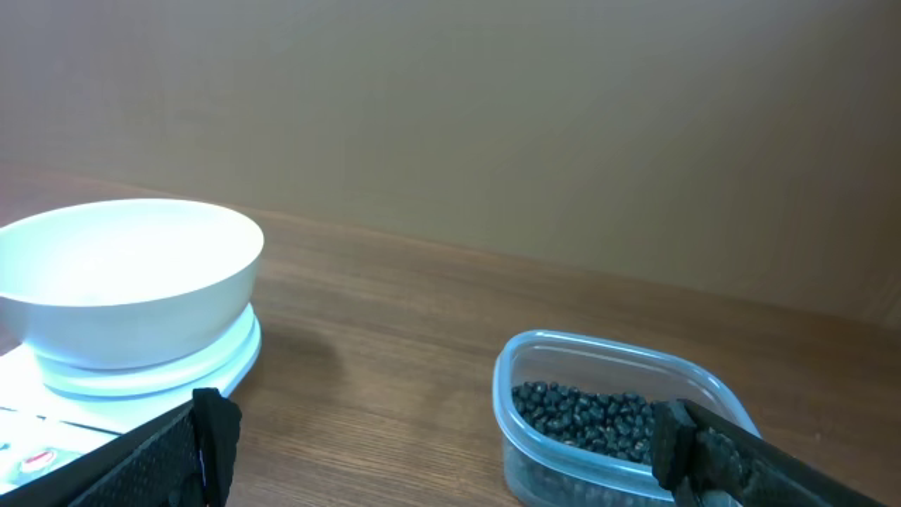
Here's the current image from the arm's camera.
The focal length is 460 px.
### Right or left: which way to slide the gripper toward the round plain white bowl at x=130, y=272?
Left

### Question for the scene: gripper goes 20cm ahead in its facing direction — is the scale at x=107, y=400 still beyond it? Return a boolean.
False

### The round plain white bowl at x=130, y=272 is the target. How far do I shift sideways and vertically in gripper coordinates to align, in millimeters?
Left 266mm / down 101mm

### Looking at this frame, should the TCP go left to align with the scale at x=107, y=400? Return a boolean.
True

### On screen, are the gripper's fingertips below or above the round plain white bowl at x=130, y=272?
Below

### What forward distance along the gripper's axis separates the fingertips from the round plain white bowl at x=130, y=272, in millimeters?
264mm

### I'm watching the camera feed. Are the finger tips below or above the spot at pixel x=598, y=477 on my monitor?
Above

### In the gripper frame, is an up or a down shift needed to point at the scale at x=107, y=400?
Down

